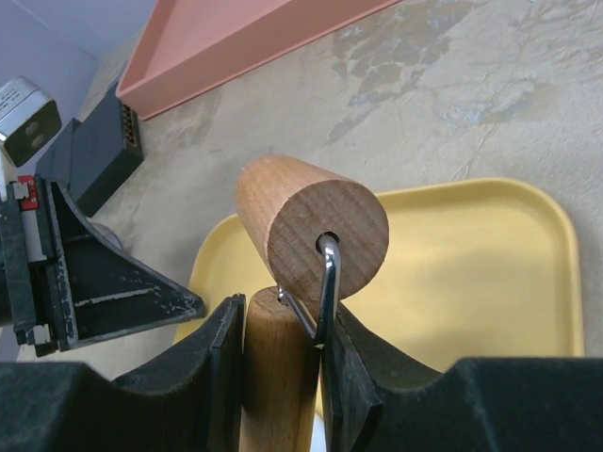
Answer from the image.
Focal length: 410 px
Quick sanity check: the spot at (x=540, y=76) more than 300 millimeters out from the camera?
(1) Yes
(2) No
2
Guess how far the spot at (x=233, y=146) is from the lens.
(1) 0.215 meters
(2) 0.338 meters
2
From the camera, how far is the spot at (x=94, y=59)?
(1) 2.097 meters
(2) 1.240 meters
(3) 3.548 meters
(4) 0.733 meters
4
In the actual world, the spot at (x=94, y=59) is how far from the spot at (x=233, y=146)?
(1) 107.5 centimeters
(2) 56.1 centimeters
2
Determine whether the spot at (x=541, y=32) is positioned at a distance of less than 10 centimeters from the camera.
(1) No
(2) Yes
1
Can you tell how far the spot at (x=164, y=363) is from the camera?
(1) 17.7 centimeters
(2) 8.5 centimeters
2
